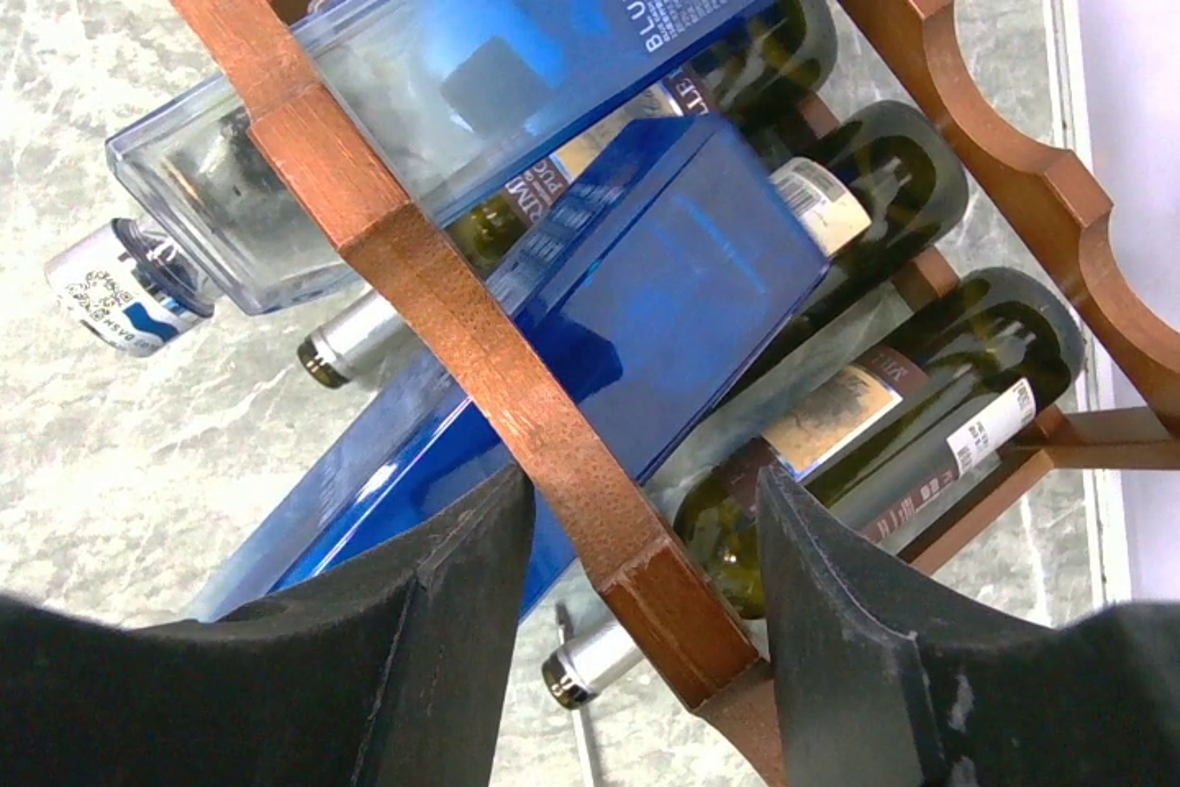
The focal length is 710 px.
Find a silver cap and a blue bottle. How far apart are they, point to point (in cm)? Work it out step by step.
Silver cap: at (127, 289), depth: about 18.6 cm
Blue bottle: at (666, 279), depth: about 19.5 cm
Difference in the image plane: about 14.2 cm
Depth difference = 19.5 - 18.6 = 0.9 cm
Distance = sqrt(difference in the image plane^2 + depth difference^2) = sqrt(14.2^2 + 0.9^2) = 14.2 cm
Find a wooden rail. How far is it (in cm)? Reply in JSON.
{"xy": [453, 313], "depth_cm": 12.9}
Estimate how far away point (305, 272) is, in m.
0.192
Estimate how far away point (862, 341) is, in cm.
40.1
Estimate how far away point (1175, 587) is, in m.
0.414
